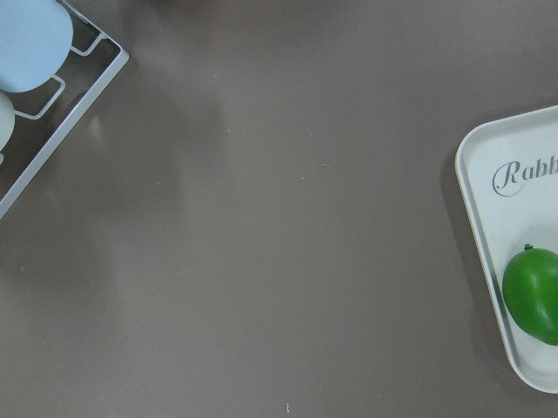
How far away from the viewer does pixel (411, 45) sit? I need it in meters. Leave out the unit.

0.356

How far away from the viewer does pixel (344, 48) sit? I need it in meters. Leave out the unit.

0.360

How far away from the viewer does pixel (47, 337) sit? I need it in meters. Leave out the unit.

0.360

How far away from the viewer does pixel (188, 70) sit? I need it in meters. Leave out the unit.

0.369

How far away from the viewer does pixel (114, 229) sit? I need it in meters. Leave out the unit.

0.363

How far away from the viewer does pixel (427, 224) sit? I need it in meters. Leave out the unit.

0.343

